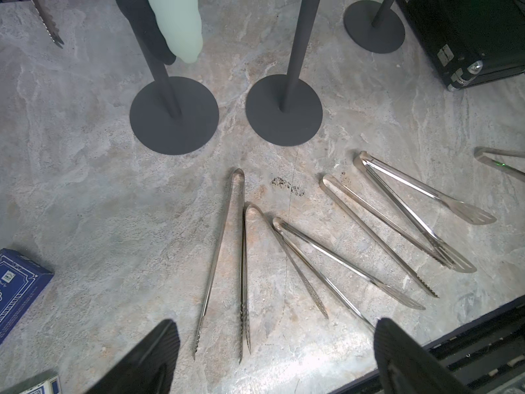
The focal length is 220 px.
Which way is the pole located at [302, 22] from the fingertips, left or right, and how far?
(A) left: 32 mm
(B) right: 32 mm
B
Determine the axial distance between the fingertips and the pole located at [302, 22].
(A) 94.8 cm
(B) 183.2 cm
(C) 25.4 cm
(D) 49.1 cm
C
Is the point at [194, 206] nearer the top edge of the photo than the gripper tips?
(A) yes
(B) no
A
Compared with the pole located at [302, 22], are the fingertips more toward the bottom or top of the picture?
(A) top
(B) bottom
B
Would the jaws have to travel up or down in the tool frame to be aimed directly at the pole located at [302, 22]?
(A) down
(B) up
B
